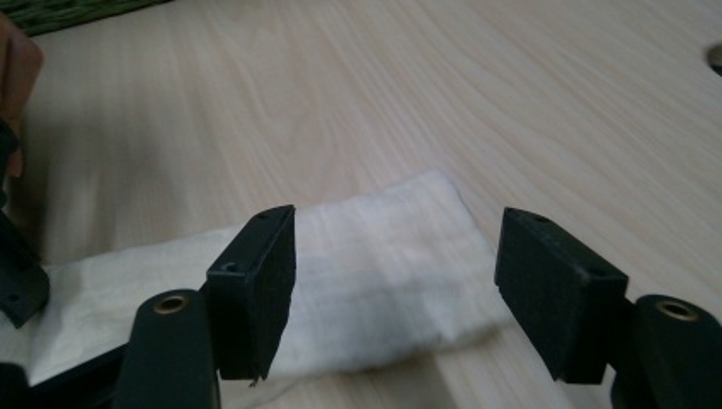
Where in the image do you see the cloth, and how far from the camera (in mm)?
(375, 256), 170 mm

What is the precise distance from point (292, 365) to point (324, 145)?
0.115 m

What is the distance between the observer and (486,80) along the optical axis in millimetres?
232

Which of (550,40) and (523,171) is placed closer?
(523,171)

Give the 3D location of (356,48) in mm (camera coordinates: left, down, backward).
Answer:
(3, -108, -257)

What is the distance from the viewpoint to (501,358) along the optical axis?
5.69 inches

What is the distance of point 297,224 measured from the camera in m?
0.181

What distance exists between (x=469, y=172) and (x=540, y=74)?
0.097 m

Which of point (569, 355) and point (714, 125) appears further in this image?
point (714, 125)

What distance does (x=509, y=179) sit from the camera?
7.49 inches

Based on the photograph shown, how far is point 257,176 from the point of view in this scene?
0.199m

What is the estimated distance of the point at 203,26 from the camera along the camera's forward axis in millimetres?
283

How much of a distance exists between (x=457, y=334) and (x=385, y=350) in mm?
30

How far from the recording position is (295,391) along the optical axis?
0.141 metres

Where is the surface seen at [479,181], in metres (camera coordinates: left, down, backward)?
(-0.061, -0.012, -0.191)

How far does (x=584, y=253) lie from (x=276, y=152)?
167mm

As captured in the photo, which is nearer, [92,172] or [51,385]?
[51,385]

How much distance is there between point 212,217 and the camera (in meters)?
0.186
